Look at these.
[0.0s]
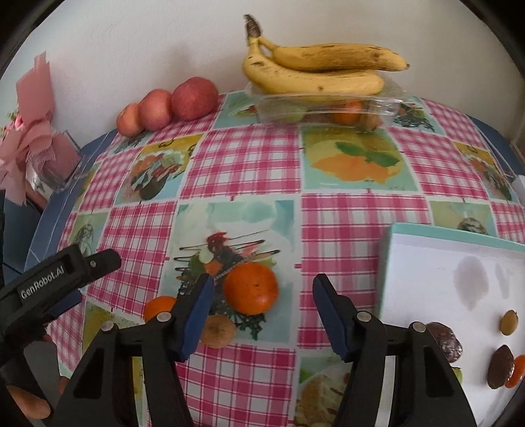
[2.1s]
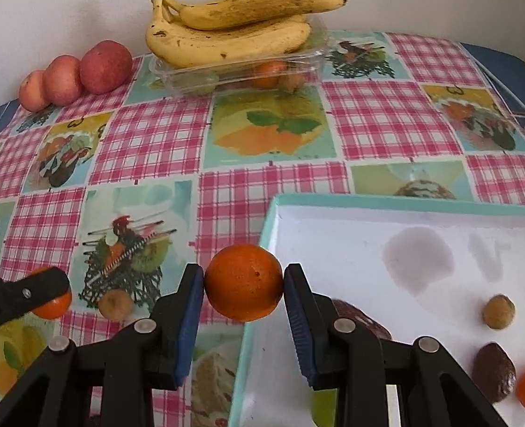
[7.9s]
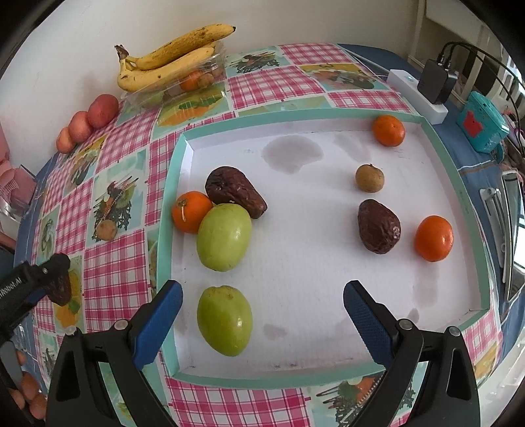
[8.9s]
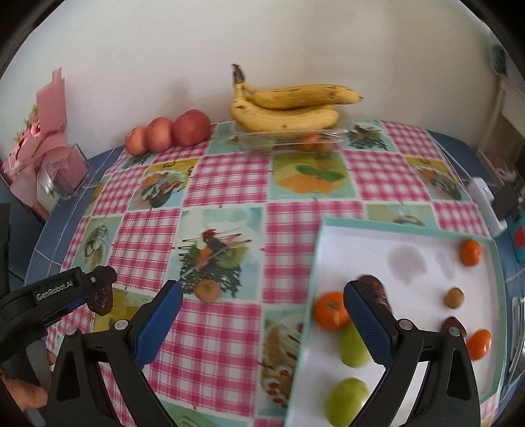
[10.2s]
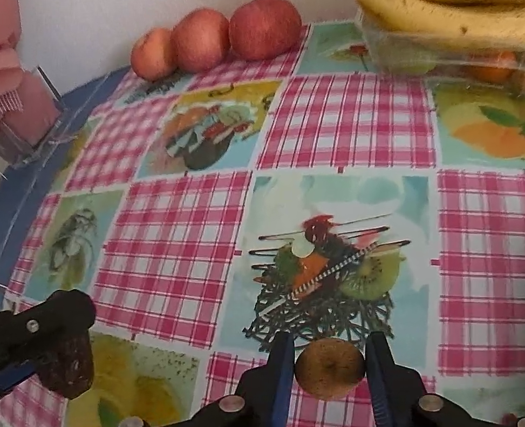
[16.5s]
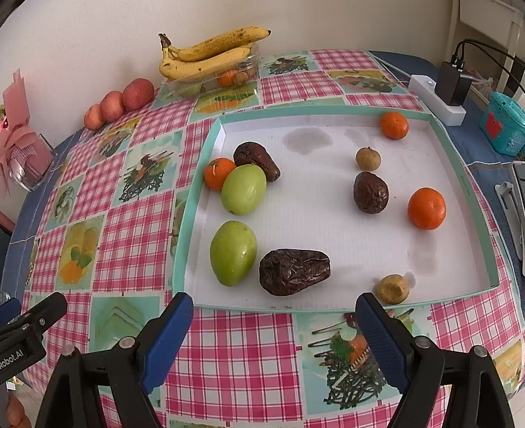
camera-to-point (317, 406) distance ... 12 cm
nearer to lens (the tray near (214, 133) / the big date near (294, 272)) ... the big date
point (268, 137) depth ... 28 cm
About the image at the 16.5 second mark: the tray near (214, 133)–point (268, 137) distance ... 7 cm
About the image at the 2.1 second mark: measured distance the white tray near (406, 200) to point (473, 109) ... 19 cm
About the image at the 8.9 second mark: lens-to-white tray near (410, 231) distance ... 18 cm
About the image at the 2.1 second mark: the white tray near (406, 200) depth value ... 18 cm
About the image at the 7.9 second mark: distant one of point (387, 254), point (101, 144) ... point (101, 144)
